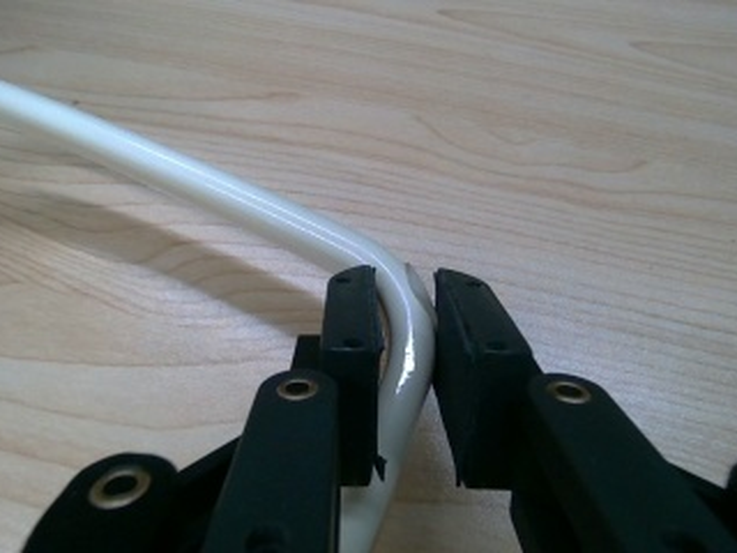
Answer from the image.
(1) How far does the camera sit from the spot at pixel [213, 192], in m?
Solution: 0.121 m.
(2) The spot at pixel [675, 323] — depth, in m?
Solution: 0.136 m.
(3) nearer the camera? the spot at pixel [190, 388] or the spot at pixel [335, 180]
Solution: The spot at pixel [190, 388].
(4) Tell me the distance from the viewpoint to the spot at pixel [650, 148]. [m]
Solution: 0.167 m.
